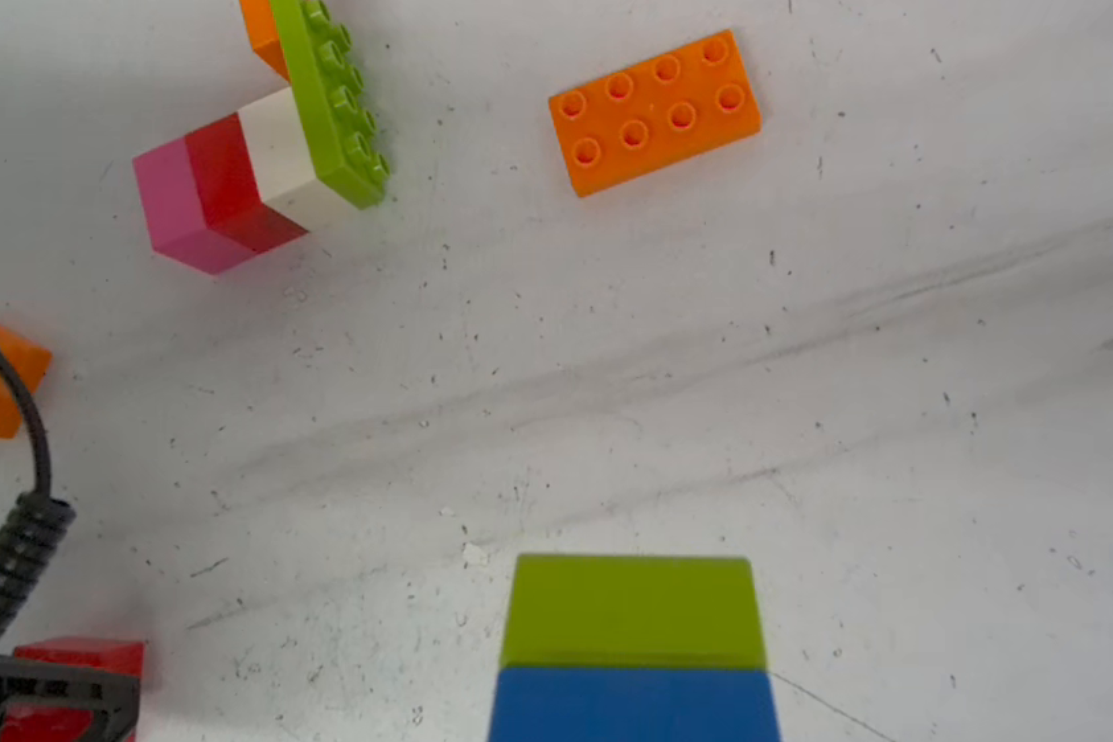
Of the orange brick at (648, 117) and the lime green brick at (665, 613), the one nearer the lens is the lime green brick.
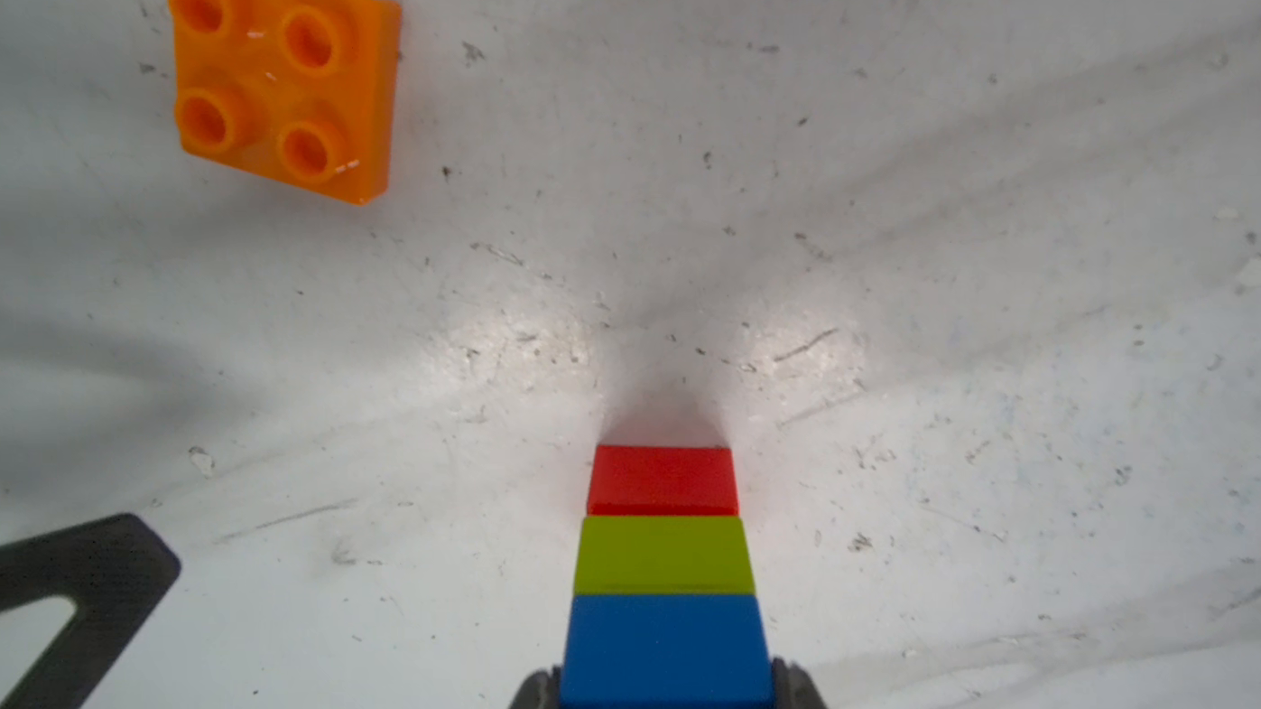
Of the blue lego brick at (665, 680) and the lime green brick at (641, 555), the one nearer the lens is the blue lego brick.
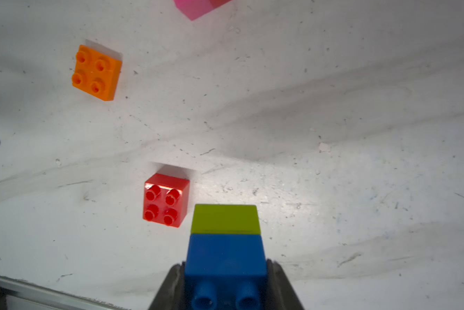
Of the blue lego brick at (225, 265) and the lime green brick at (216, 219), the one nearer the lens is the blue lego brick.
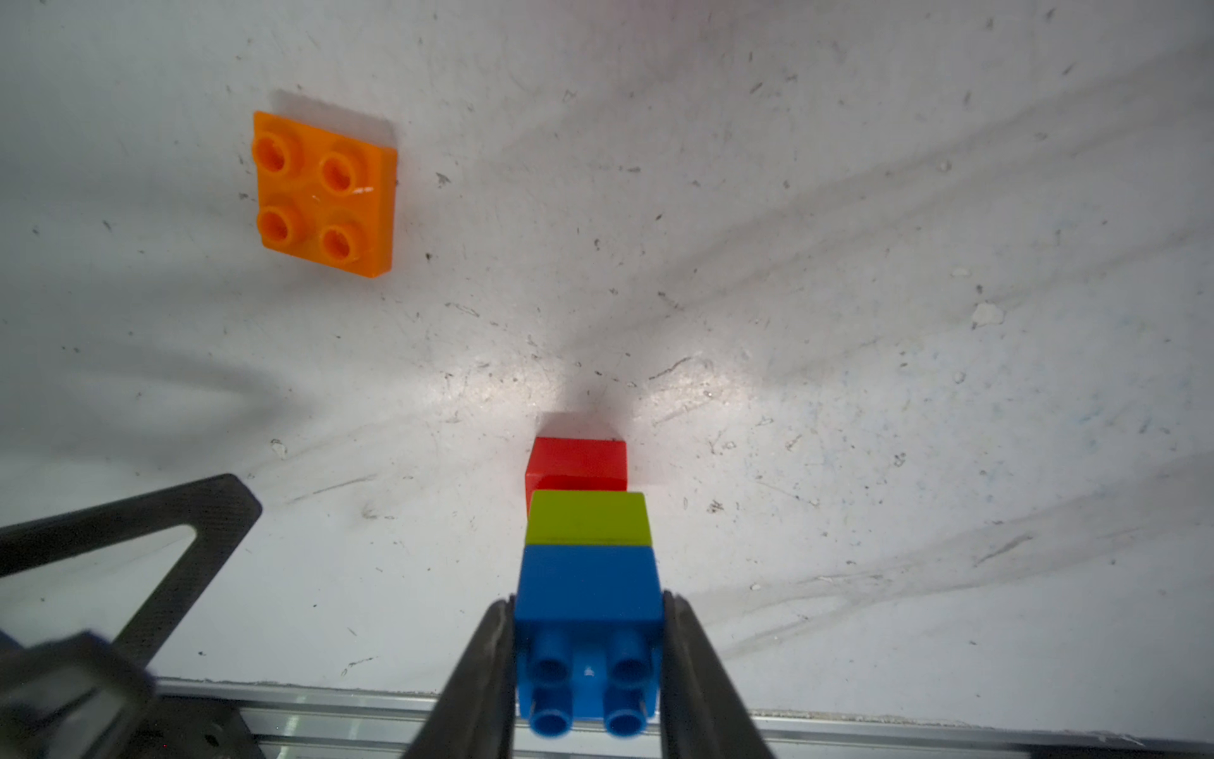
Of the lime green brick at (575, 517) and the blue lego brick at (588, 604), the one nearer the lens is the blue lego brick.
